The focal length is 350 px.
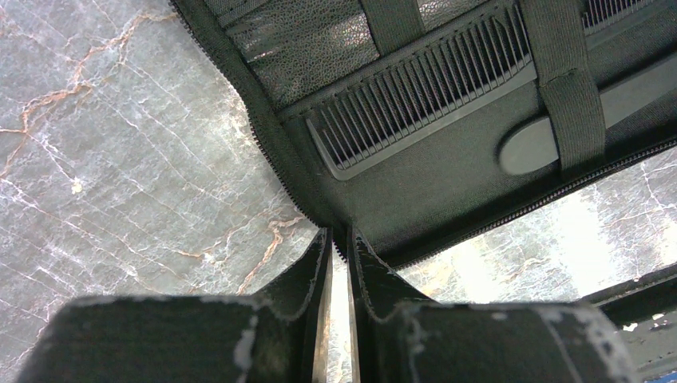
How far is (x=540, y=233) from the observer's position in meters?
0.170

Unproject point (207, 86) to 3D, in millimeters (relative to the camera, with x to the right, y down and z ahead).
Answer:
(-50, -39, 127)

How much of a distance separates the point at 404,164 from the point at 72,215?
0.138 m

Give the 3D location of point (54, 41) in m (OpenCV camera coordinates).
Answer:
(-0.098, -0.051, 0.116)

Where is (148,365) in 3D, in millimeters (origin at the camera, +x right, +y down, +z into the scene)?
(-17, 15, 30)

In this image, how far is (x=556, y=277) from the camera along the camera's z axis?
0.182 meters

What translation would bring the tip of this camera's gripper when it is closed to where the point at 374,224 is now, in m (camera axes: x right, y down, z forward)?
(0.015, -0.005, 0.001)

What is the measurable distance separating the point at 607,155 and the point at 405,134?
9.0cm

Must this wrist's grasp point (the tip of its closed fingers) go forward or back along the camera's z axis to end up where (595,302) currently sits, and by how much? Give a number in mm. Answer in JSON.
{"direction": "forward", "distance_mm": 44}

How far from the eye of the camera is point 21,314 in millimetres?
158

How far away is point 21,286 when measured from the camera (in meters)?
0.152

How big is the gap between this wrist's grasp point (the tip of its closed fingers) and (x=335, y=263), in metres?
0.021

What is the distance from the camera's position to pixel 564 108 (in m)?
0.133

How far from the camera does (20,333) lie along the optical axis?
0.162m

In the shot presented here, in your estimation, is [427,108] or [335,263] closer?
[427,108]

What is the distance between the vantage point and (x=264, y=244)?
0.512 ft

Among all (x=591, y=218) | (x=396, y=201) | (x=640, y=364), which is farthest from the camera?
(x=640, y=364)

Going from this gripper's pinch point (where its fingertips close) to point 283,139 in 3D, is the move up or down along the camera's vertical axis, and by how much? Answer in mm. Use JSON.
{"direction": "up", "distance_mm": 38}

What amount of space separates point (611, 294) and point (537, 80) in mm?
142

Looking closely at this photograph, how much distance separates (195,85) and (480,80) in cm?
10.4

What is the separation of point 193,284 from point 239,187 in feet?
0.180

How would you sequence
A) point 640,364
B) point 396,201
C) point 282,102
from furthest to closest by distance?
point 640,364 > point 396,201 > point 282,102

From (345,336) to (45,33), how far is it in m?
0.178

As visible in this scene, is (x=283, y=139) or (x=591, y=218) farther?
(x=591, y=218)

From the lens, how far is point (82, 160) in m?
0.133

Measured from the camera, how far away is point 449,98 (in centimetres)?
12.9

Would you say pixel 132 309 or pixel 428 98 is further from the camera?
pixel 428 98
